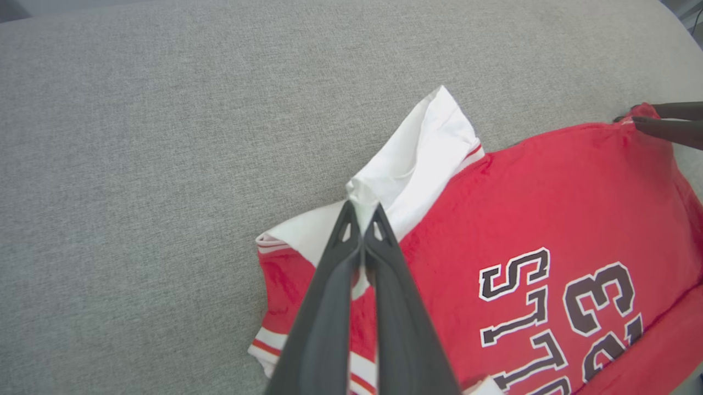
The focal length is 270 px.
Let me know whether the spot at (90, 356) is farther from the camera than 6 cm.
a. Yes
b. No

a

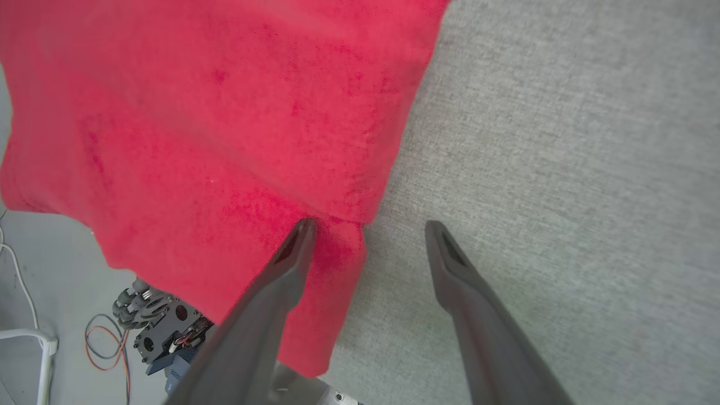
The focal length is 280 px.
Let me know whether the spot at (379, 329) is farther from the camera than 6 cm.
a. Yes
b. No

a

